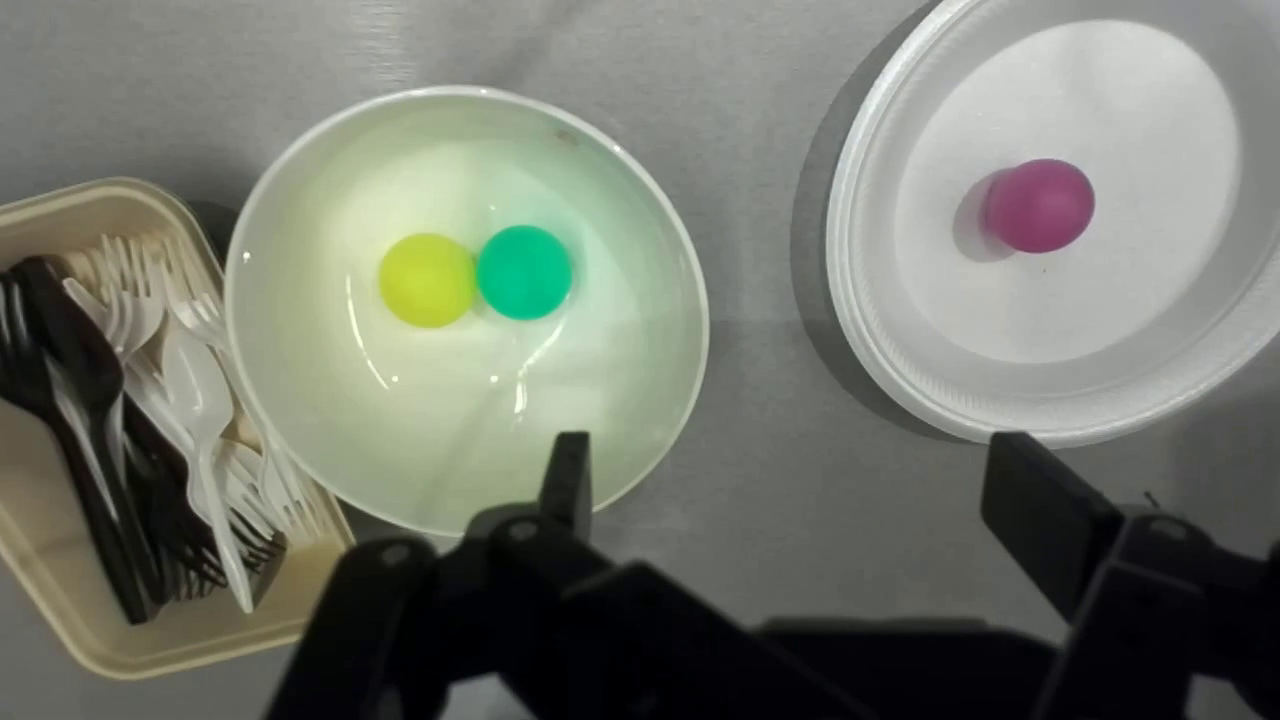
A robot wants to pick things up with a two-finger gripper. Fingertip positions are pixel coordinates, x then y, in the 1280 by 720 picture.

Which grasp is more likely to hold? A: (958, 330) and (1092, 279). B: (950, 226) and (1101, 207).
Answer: B

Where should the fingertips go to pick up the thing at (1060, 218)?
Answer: [[960, 244], [1096, 174]]

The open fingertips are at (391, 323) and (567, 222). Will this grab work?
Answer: Yes

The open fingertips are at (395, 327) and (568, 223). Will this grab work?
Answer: Yes

